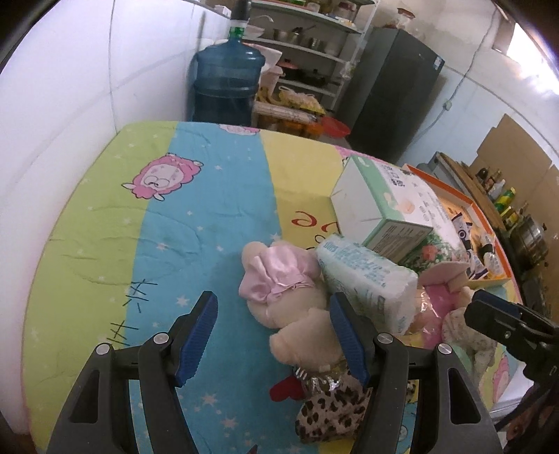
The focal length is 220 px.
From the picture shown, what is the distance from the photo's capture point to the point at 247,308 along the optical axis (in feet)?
0.498

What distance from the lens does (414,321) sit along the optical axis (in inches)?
5.40

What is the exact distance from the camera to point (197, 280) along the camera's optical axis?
15.5 centimetres

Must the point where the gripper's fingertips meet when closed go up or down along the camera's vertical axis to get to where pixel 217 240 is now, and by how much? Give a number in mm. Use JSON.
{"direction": "up", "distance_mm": 34}

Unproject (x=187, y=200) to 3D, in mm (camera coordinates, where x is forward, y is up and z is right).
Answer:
(196, 37, -86)

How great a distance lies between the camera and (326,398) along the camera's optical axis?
91 millimetres

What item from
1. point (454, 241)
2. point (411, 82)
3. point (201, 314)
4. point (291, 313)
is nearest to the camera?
point (201, 314)

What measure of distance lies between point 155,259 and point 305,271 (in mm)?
118

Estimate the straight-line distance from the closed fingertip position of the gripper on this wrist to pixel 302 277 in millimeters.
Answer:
21

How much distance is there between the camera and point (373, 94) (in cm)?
138.8

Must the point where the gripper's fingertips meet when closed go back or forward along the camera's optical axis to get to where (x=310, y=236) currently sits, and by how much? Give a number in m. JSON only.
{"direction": "forward", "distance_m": 0.074}

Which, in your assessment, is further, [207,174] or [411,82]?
[411,82]

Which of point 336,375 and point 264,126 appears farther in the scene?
point 264,126

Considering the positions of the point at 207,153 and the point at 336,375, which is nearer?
the point at 336,375

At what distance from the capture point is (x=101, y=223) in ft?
0.516

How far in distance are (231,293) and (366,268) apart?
3.83 inches

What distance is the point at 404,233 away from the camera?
0.163 m

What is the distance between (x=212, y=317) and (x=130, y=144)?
274mm

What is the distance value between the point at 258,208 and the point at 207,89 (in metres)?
0.738

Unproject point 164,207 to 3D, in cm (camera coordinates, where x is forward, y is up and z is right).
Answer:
(18.6, 3.0, -10.6)

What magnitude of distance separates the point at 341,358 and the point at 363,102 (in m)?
1.994

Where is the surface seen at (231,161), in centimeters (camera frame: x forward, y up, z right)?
(24.6, 9.4, -5.4)

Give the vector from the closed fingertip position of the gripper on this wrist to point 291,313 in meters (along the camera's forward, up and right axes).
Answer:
(-0.005, -0.011, 0.010)

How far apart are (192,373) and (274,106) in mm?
994

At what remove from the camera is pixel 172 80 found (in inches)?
17.24

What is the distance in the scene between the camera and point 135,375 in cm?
5.7

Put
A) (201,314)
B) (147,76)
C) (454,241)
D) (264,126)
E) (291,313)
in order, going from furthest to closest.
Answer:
(264,126)
(147,76)
(454,241)
(291,313)
(201,314)
